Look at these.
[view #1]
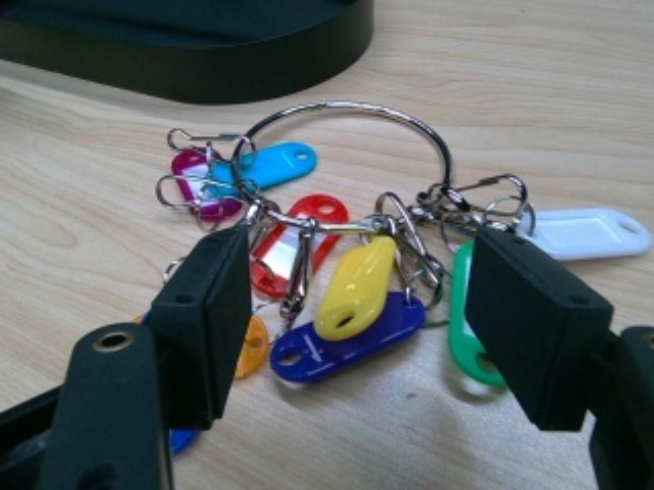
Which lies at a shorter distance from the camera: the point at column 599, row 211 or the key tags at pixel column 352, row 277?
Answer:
the key tags at pixel column 352, row 277
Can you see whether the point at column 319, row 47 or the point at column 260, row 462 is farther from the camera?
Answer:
the point at column 319, row 47
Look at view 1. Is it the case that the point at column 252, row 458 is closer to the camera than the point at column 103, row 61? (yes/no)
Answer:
yes
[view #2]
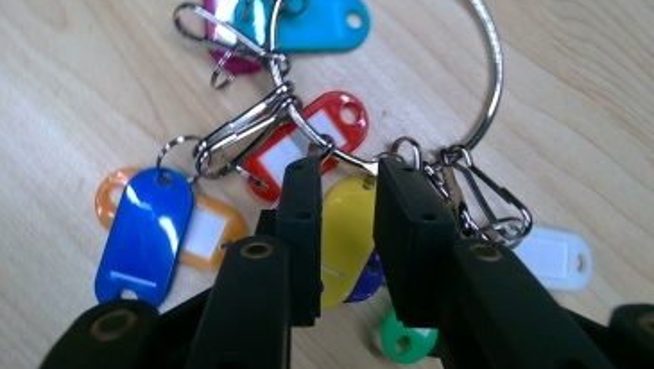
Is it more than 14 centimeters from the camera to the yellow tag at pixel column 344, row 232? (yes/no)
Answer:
no
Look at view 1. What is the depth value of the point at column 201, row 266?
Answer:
8.3 centimeters
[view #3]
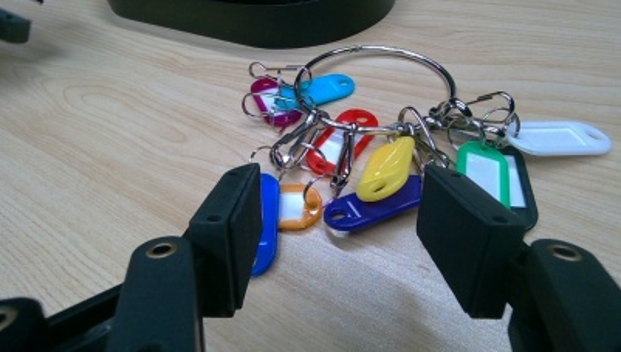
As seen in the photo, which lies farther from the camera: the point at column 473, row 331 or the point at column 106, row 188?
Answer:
the point at column 106, row 188
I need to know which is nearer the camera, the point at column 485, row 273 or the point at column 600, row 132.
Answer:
the point at column 485, row 273
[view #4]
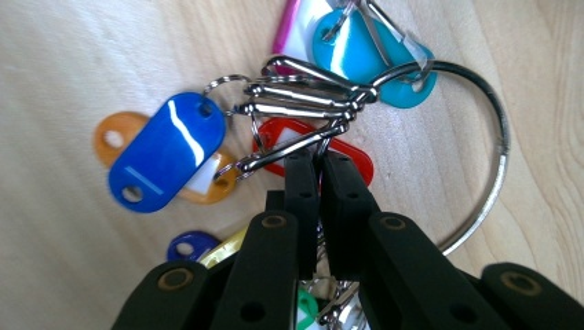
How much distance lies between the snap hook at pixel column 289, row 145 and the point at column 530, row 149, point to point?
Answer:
10.7 centimeters
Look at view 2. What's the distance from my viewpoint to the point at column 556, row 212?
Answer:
15.5 centimeters
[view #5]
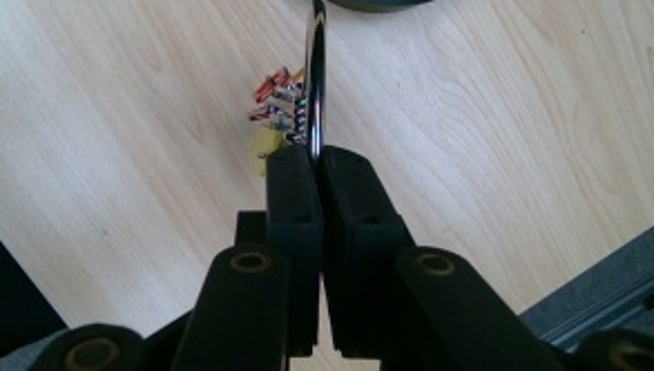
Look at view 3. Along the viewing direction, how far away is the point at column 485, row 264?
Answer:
7.1 centimeters
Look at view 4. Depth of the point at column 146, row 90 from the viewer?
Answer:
9.5 centimeters
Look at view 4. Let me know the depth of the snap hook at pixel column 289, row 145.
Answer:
8.7 centimeters
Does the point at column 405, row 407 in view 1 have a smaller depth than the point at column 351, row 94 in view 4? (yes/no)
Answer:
no
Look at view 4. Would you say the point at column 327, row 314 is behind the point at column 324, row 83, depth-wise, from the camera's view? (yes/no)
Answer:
yes
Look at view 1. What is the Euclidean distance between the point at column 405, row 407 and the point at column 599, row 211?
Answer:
9.8 centimeters
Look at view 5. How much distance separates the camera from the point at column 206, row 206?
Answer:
29.9 centimeters
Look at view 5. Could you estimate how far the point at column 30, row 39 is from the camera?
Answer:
25.4 centimeters
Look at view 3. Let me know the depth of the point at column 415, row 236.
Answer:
13.2 centimeters
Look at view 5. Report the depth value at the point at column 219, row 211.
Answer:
30.2 centimeters
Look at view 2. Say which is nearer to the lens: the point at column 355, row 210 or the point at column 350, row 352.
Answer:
the point at column 355, row 210
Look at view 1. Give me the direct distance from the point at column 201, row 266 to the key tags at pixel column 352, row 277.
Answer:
5.9 centimeters
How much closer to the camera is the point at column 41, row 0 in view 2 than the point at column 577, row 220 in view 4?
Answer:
2.3 centimeters
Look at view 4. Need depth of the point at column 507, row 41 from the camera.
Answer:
10.6 centimeters
